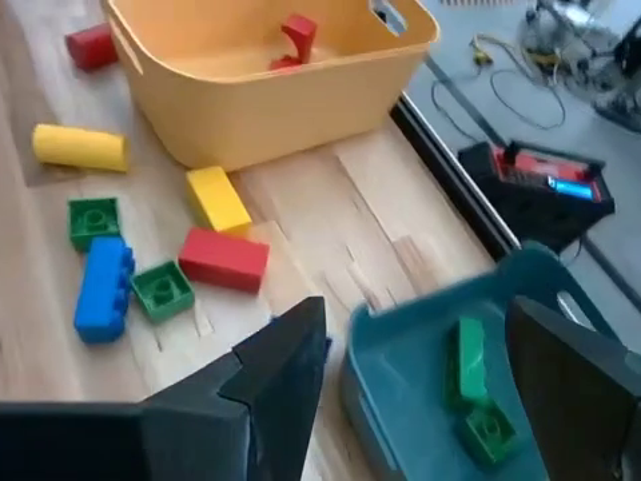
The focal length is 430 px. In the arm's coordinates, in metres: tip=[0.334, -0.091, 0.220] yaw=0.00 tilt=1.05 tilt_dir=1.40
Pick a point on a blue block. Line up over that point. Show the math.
Blue block: pixel (103, 298)
Going straight down, the gripper lands at: (286, 471)
Error right in the picture ≈ -0.131 m
Error up in the picture ≈ 0.083 m
Picture right, in the arm's axes = (cos(yaw), sin(yaw)) = (cos(0.00), sin(0.00)) = (1.000, 0.000)
Picture up, in the arm's axes = (-sin(yaw), cos(yaw)) = (0.000, 1.000)
Move = error right * picture right + error up * picture up = -0.131 * (1.000, 0.000) + 0.083 * (0.000, 1.000) = (-0.131, 0.083) m
New position = tip + move = (0.334, -0.091) + (-0.131, 0.083) = (0.203, -0.008) m
Length of the move = sqrt((-0.131)^2 + 0.083^2) = 0.155 m
Lined up to begin with (within 0.02 m)? 0.155 >= 0.02, so no
